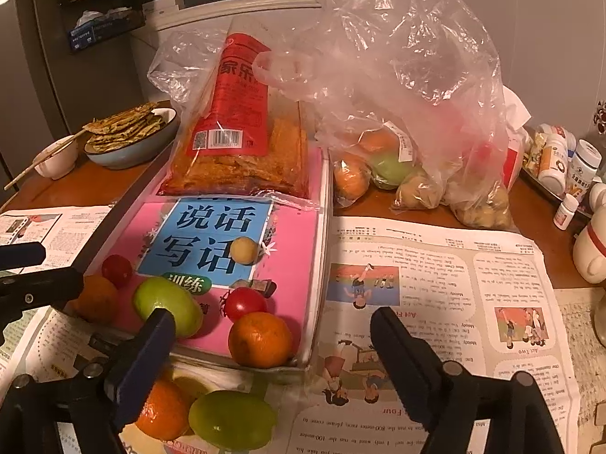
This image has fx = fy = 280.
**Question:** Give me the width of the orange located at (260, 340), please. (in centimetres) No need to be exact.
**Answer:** 4 centimetres

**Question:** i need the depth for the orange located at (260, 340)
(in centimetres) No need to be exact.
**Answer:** 15 centimetres

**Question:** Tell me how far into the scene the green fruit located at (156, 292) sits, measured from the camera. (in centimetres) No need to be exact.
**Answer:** 18 centimetres

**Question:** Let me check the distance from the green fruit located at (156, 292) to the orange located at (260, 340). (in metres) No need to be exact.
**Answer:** 0.08 metres

